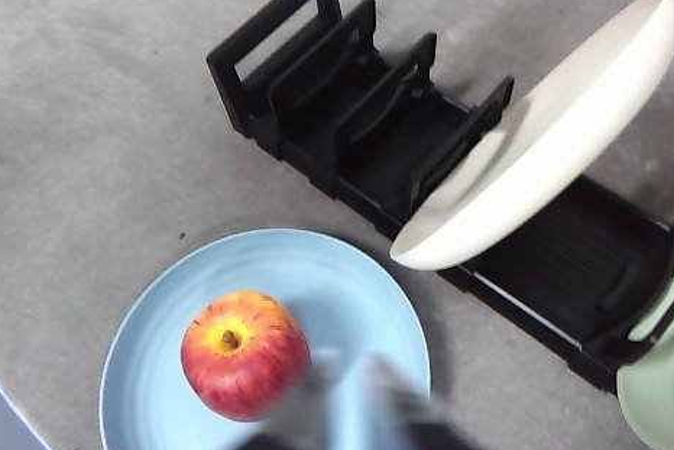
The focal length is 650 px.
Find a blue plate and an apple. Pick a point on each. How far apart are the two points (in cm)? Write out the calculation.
Blue plate: pixel (161, 436), depth ≈ 40.0 cm
Apple: pixel (245, 353), depth ≈ 35.2 cm
Offset in the image plane ≈ 8.3 cm
Depth offset = 40.0 - 35.2 = 4.8 cm
Distance = sqrt(offset in the image plane^2 + depth offset^2) = sqrt(8.3^2 + 4.8^2) = 9.6 cm
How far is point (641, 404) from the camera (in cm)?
35.3
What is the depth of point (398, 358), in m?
0.40
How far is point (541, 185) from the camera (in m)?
0.28
